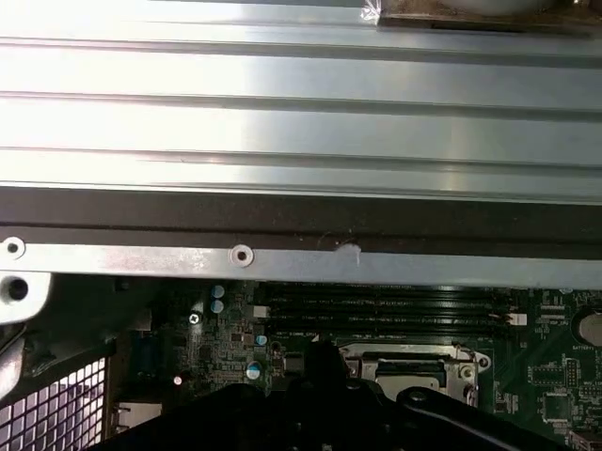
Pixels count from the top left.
**Question:** Could you estimate how far point (215, 235) is from the camera in mm?
**Answer:** 82 mm

**Question:** Judging by depth only, is point (193, 272) nearer to the viewer than point (110, 161)? (yes/no)
**Answer:** Yes

**Question:** Let me know the depth of point (23, 435). [mm]
**Answer:** 134 mm

**Question:** How far into the scene is point (153, 112), counting from the camera in mm?
**Answer:** 268 mm

**Question:** how far apart point (215, 235) and point (193, 272)
[mm]
**Answer:** 9 mm

**Question:** how far away is point (212, 73) from the camera in this shot
[mm]
**Answer:** 269 mm

